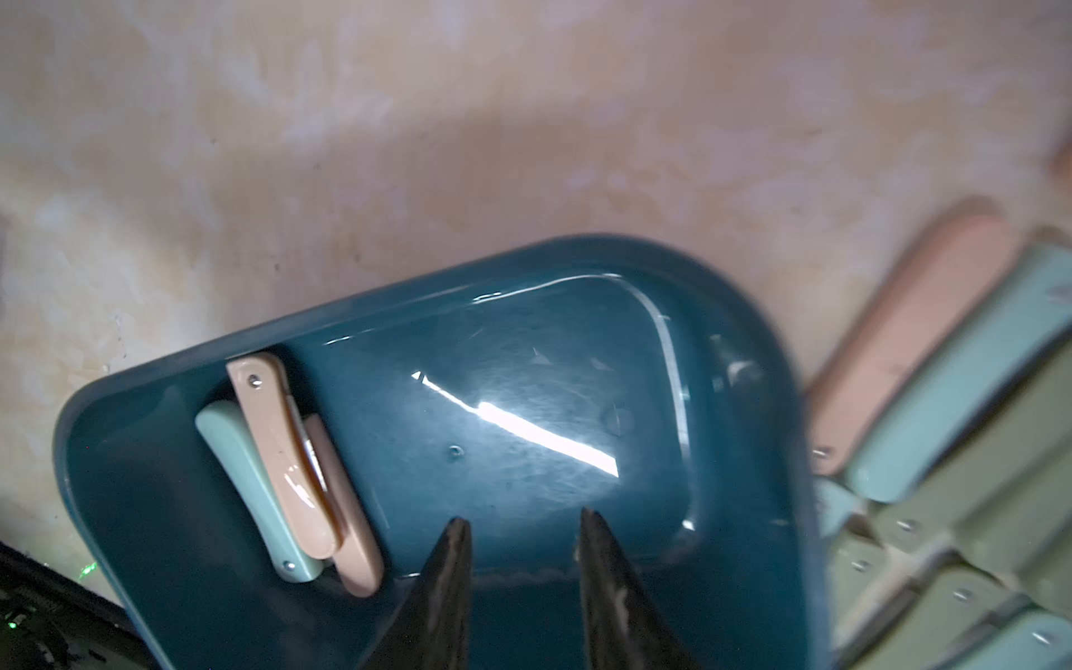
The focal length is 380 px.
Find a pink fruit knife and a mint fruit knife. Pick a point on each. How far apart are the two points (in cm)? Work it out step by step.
Pink fruit knife: at (278, 452), depth ≈ 16.9 cm
Mint fruit knife: at (249, 481), depth ≈ 17.5 cm
Difference across the image ≈ 2.3 cm
Depth difference = 17.5 − 16.9 = 0.6 cm
Distance = √(difference across the image² + depth difference²) = √(2.3² + 0.6²) = 2.4 cm
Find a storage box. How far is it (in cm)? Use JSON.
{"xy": [510, 377], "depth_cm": 16.6}
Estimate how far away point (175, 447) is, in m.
0.167
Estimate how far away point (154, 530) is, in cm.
15.7
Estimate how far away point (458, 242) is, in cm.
15.6
